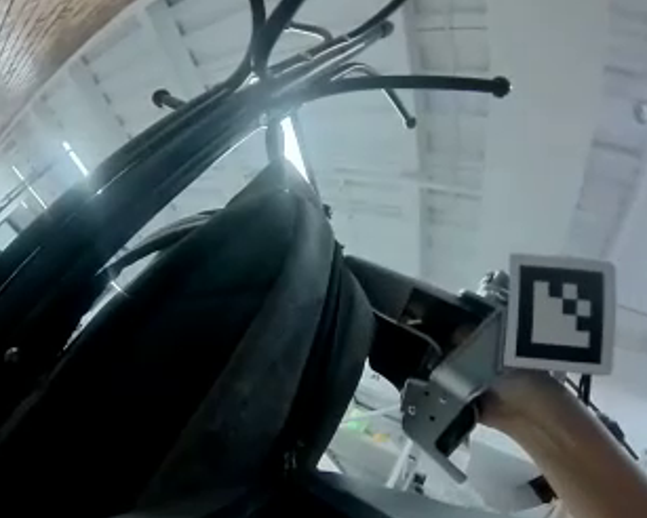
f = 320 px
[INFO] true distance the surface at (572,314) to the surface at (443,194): 1.90m
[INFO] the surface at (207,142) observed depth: 0.22m
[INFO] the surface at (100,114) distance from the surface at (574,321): 3.51m
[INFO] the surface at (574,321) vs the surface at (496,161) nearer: the surface at (574,321)
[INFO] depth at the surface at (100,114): 2.51m
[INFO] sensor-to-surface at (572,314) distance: 0.15m
